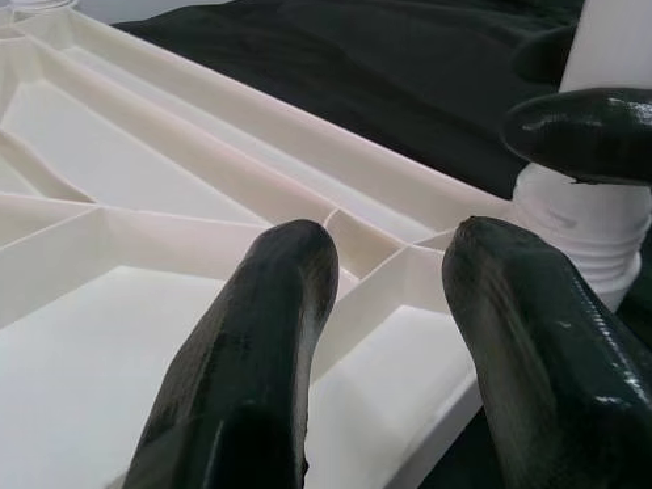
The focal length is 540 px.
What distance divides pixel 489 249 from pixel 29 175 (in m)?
0.222

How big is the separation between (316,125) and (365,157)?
3.2 centimetres

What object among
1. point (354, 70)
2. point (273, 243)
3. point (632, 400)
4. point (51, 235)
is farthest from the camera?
point (354, 70)

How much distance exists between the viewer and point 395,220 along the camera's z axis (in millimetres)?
214

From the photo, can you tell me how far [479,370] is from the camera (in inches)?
3.19

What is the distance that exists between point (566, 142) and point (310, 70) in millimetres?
297

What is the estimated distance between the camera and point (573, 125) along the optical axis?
124 millimetres

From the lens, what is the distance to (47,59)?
0.328 m

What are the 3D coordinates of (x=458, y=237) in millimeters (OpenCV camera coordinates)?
(24, -1, 94)

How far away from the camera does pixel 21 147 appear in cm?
24.0

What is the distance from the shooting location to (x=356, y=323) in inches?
6.37

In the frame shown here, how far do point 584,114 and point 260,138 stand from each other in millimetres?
176

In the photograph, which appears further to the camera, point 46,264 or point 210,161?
point 210,161

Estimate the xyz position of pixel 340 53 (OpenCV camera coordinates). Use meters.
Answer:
(0.012, -0.154, 0.422)

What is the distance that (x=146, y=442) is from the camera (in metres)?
0.063

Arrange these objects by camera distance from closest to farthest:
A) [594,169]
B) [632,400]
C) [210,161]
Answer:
[632,400]
[594,169]
[210,161]

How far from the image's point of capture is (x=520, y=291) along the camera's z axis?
0.069m

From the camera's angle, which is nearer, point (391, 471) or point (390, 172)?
point (391, 471)

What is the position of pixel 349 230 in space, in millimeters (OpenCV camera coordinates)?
(9, -5, 198)

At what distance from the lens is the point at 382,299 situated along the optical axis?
6.57 inches

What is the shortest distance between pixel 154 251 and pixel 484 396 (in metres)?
0.145

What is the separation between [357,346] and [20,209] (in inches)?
5.10

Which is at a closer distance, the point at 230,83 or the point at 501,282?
the point at 501,282
